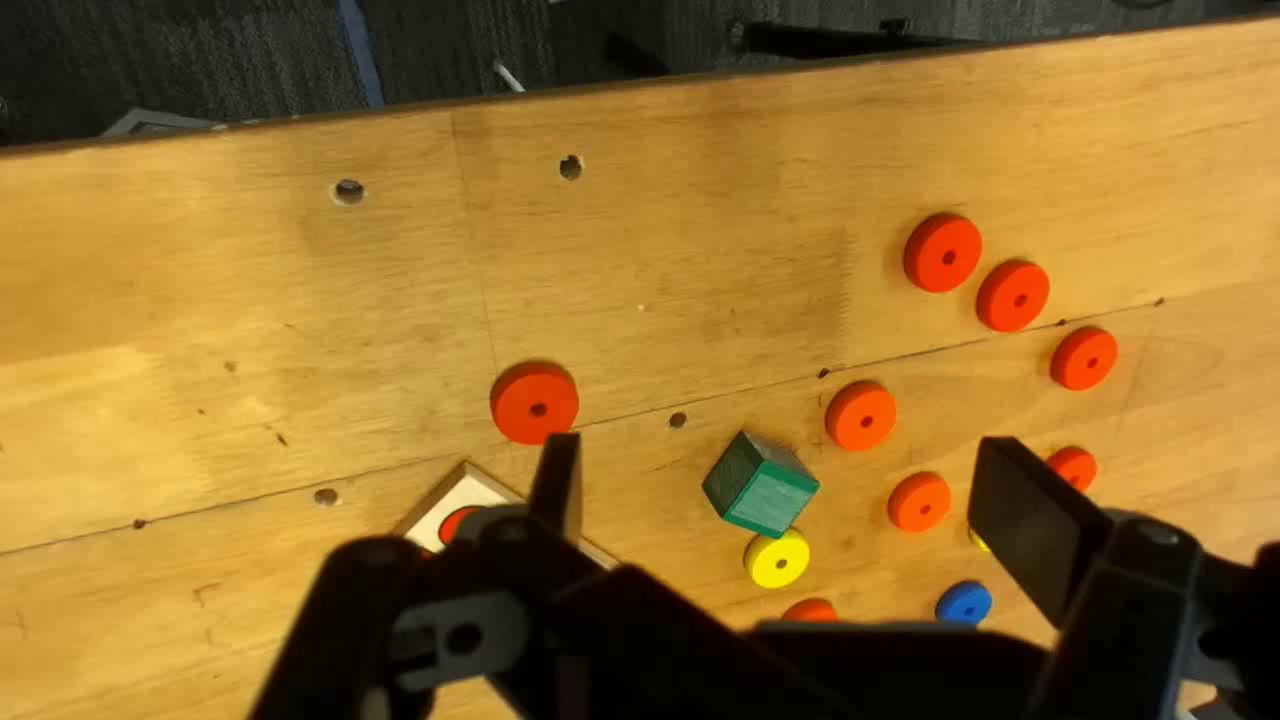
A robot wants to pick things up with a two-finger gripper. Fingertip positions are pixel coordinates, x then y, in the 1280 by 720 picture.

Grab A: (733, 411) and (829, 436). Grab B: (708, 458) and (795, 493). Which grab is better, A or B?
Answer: B

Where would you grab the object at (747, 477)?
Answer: [[721, 525], [794, 428]]

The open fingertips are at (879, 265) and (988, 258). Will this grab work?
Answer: Yes

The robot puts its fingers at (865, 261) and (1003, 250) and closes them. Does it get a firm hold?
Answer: Yes

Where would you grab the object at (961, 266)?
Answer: [[905, 305], [972, 195]]

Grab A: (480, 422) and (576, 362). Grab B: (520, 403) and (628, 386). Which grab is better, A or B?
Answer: A

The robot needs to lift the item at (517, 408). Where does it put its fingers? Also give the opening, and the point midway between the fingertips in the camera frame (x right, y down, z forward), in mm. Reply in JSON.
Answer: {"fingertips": [[502, 350], [557, 437]], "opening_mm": 52, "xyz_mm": [-49, 14, 318]}

